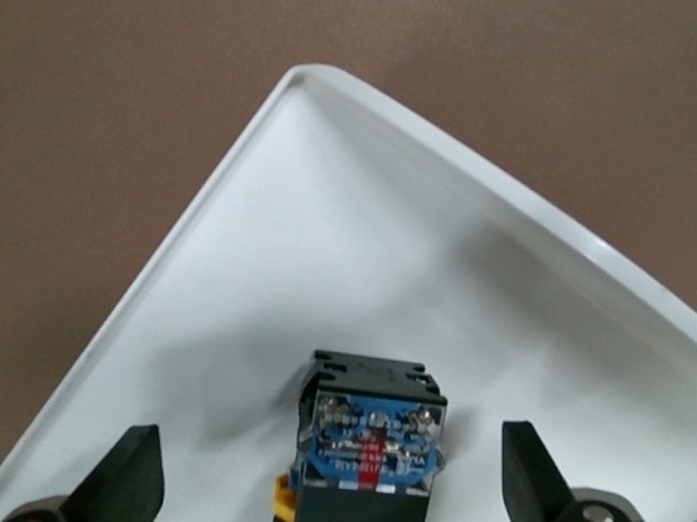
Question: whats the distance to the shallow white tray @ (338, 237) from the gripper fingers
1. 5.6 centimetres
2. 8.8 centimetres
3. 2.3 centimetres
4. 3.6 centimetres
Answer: 1

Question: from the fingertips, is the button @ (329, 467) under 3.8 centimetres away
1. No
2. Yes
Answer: 2

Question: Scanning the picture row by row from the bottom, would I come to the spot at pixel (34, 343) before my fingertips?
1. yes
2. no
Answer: 2

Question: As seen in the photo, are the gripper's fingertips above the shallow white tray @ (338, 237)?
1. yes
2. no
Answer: 2

